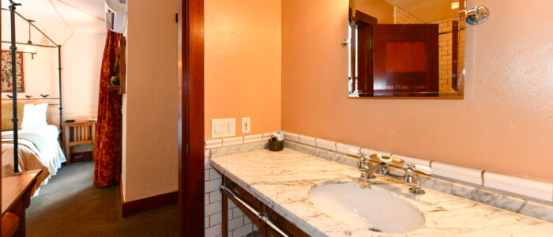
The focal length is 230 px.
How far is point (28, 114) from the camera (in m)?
3.705
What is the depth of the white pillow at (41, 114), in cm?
387.5
